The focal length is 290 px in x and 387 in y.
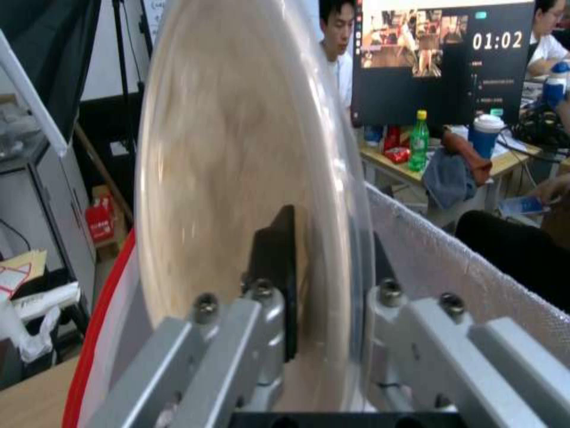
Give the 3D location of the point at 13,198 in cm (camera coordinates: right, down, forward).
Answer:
(-118.1, -5.2, 123.9)

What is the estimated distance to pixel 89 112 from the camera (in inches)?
81.19

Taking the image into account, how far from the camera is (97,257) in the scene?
205.8 cm

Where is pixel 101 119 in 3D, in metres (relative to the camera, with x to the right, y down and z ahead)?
(-1.366, -0.525, 2.109)

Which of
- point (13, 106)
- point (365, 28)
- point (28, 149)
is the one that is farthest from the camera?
point (13, 106)

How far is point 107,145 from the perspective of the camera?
2.194 m

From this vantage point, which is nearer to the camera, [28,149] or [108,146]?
[28,149]

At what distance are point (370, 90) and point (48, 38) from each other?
40.63 inches

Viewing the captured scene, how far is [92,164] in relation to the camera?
2.213 meters

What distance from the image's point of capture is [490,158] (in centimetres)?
113.4

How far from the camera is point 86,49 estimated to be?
0.911 meters

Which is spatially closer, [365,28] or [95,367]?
[95,367]

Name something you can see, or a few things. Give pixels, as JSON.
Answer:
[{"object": "bowl", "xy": [238, 154]}]

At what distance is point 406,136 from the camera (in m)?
1.201

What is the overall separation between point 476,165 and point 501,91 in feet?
1.020

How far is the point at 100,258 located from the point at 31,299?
1.345 metres

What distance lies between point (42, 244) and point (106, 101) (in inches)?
40.41

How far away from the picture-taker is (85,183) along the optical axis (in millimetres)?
2231
